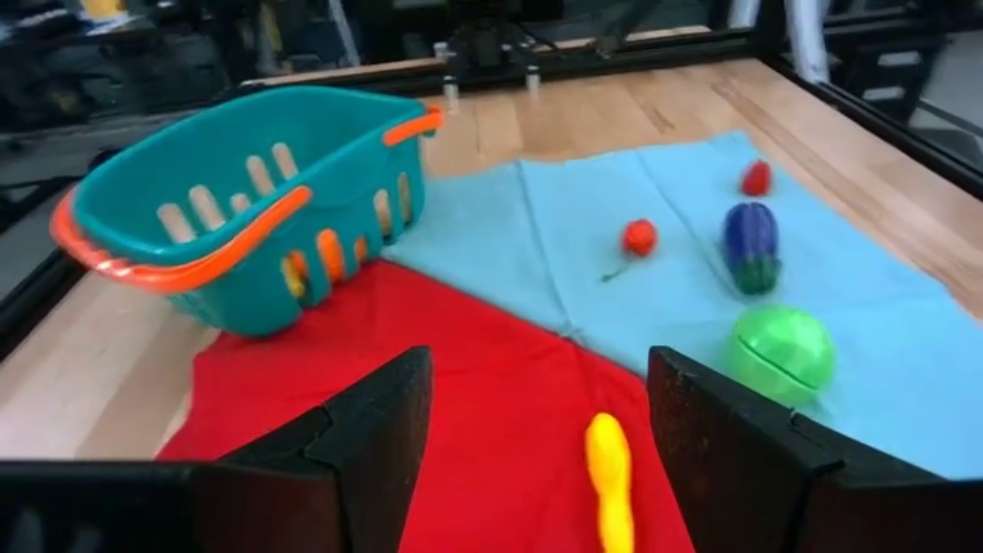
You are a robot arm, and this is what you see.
Q: Work out how the tool tip must move in its own frame to touch the small yellow elongated toy vegetable at (608, 455). A rough figure will do.
A: Move the gripper 2 inches to the right, 4 inches down and 3 inches forward.
Q: What's the spacing between the jaw tips and the small red tomato at (756, 185)? A rough figure will do.
A: Distance is 14 inches.
Q: Looking at the gripper, is the purple eggplant off to its left or its right?
A: Looks like right.
